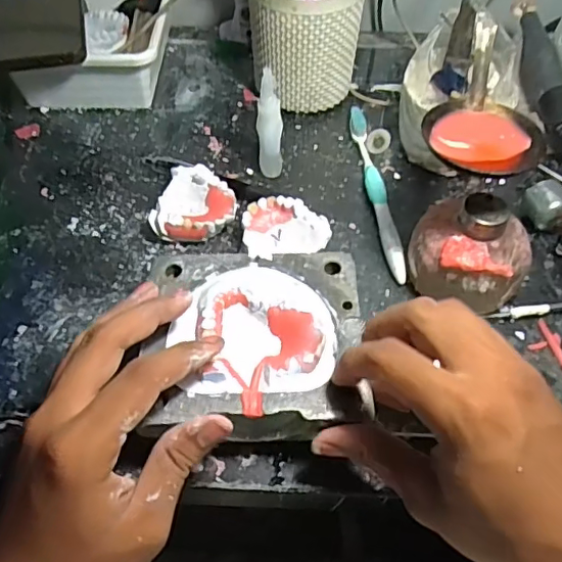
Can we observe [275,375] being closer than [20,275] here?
Yes

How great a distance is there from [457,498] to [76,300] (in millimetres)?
272

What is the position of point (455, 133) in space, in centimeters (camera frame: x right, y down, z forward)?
(10.6, -8.9, 34.7)

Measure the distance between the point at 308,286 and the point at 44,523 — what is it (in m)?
0.188

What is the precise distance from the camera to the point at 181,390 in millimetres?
307

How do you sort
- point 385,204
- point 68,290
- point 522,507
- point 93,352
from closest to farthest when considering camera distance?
point 522,507, point 93,352, point 68,290, point 385,204

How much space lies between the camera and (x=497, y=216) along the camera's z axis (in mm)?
347

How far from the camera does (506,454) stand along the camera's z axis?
0.231 m

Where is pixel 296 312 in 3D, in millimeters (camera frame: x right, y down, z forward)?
(9, 18, 336)

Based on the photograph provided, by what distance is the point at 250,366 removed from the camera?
32.5cm

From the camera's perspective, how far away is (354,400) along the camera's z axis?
0.306 meters

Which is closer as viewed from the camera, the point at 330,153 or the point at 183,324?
the point at 183,324

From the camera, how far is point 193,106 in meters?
0.521

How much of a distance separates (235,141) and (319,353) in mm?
244

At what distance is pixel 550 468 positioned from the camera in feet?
0.769

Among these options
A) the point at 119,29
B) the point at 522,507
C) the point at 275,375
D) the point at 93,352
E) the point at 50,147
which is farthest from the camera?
the point at 119,29

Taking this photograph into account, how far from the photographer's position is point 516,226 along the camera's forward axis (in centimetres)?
36.9

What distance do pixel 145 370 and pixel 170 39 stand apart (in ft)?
1.430

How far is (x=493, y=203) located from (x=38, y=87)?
388 millimetres

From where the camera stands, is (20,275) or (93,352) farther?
(20,275)

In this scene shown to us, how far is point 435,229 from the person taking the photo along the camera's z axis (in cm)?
37.0

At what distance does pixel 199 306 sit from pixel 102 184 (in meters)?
0.177

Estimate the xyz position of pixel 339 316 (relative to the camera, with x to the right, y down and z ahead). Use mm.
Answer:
(35, 21, 337)
